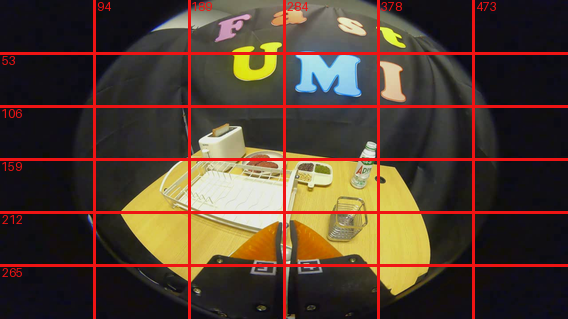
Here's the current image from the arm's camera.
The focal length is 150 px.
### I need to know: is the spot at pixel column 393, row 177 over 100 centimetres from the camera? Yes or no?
No.

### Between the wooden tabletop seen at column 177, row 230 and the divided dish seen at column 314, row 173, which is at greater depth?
The divided dish.

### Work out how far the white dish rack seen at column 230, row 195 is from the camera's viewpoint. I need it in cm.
44.5 centimetres.

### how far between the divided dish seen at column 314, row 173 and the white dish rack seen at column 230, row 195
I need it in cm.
33.3 centimetres.

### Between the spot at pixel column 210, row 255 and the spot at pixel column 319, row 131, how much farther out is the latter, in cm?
52.5 centimetres.

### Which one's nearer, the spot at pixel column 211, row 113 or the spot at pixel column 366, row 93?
The spot at pixel column 366, row 93.

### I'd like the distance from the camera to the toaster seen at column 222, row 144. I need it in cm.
52.6 centimetres.

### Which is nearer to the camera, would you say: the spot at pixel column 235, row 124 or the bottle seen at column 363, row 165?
The bottle seen at column 363, row 165.

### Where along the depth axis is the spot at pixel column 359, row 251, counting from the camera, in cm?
26.9 centimetres.

